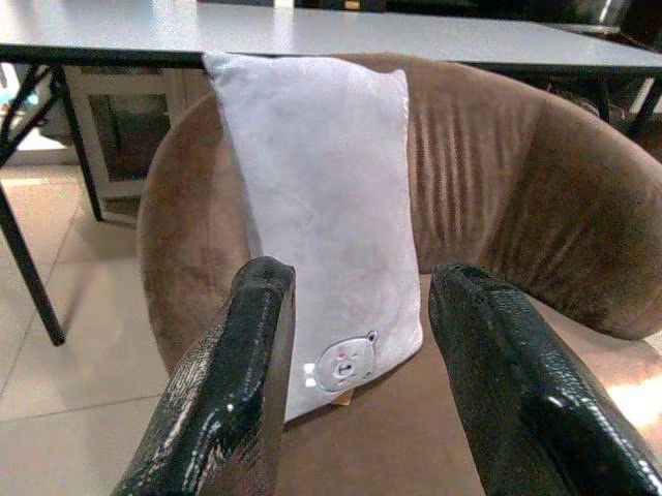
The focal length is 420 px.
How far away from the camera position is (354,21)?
112.8 centimetres

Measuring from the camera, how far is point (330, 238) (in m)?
0.452

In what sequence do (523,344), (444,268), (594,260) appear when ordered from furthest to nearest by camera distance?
(594,260) → (444,268) → (523,344)

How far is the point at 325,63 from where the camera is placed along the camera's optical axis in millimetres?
457

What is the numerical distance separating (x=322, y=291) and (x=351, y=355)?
8.8 centimetres

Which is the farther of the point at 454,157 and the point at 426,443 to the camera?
the point at 454,157

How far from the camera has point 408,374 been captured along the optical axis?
1.907 ft

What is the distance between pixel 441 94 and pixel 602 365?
509mm

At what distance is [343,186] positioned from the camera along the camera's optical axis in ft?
1.484

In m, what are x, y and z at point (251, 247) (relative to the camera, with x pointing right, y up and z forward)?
(-0.093, -0.004, 0.483)

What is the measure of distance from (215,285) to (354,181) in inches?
7.63

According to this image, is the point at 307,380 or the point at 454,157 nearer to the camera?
the point at 307,380

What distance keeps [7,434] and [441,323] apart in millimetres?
1067

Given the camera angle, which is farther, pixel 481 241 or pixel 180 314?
pixel 481 241

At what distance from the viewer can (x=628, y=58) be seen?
1.014 m

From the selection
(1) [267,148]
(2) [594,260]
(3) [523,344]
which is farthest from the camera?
(2) [594,260]

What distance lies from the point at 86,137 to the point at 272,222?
3.777ft

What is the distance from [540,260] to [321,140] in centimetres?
51.6

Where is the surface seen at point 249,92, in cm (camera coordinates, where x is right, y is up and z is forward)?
(-8.3, 15.3, 41.9)

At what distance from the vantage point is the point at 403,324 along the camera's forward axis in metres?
0.543

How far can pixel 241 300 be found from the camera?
7.4 cm

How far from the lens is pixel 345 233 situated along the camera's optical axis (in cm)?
45.8

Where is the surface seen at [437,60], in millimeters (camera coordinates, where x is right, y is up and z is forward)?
(194, 340, 770)
